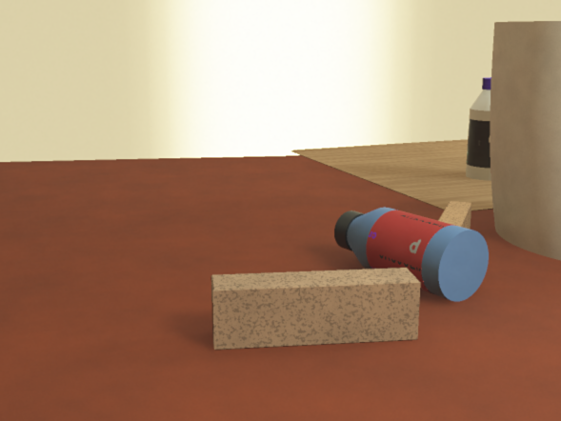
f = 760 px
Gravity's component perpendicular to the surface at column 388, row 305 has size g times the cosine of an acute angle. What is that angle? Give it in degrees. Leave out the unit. 90
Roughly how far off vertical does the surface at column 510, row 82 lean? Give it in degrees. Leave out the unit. 1
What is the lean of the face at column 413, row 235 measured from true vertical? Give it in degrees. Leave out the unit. 44
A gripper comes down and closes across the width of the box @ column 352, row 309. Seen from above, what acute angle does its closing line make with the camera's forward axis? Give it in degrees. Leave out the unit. 7
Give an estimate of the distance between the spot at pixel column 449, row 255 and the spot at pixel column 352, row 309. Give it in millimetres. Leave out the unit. 93
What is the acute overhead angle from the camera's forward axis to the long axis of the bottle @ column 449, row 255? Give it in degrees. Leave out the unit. 36
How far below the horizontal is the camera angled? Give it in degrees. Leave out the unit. 13
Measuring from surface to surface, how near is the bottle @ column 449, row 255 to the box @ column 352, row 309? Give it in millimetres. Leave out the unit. 36
